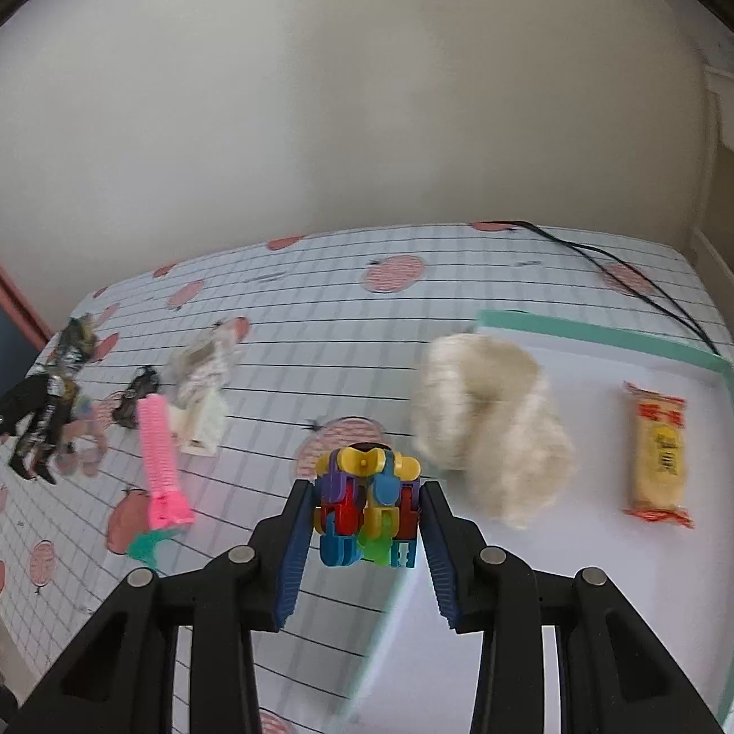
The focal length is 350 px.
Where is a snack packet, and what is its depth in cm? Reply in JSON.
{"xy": [649, 467], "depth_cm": 14.6}
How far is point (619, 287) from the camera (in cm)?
26.6
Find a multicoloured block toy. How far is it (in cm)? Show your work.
Location: (367, 485)
Opposite edges: (365, 559), (368, 443)
Size in pixels = sqrt((368 - 365)^2 + (559 - 443)^2) = 116 px
Real size: about 3.9 cm
Depth = focal length * real size / size in pixels = 350 * 3.9 / 116 = 11.8 cm
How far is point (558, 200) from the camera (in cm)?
38.1
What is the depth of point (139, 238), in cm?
62.2
